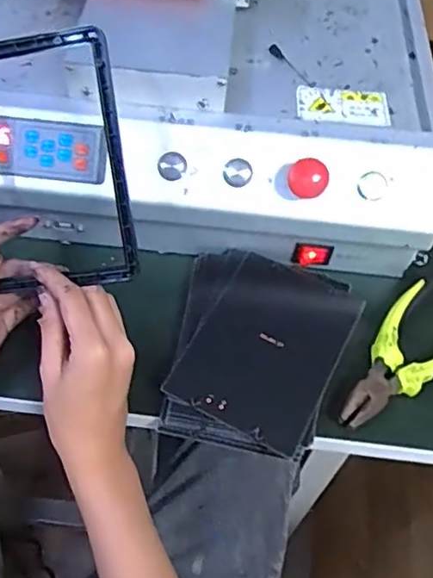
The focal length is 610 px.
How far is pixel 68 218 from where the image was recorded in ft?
1.626

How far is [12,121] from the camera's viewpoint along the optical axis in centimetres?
44.7

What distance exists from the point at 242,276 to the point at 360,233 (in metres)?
0.101

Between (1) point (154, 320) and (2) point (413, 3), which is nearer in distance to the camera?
(1) point (154, 320)

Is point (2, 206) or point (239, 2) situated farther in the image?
point (239, 2)

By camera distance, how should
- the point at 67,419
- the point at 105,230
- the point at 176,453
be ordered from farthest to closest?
the point at 176,453 → the point at 105,230 → the point at 67,419

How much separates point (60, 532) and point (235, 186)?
0.780 metres

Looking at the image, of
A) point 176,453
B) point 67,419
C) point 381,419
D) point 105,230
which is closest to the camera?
point 67,419

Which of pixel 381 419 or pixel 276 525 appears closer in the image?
pixel 381 419

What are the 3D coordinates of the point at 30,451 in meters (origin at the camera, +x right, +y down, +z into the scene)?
(-0.381, 0.334, 1.217)

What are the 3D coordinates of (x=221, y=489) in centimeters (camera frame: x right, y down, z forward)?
(0.4, 17.9, 54.2)

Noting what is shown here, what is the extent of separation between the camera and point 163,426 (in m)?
0.434

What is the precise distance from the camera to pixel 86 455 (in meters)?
0.385

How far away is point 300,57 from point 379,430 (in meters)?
0.301

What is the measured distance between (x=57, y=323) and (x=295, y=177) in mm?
199

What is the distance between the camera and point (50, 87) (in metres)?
0.456

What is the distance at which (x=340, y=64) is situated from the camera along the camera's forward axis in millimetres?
503

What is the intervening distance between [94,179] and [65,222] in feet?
0.223

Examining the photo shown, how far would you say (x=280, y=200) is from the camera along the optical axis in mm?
457

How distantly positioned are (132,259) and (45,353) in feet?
0.285

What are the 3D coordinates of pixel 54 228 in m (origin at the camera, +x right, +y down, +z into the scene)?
(-0.139, -0.052, 0.509)

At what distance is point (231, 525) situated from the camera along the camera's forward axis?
0.517 m

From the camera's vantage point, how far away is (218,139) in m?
0.454
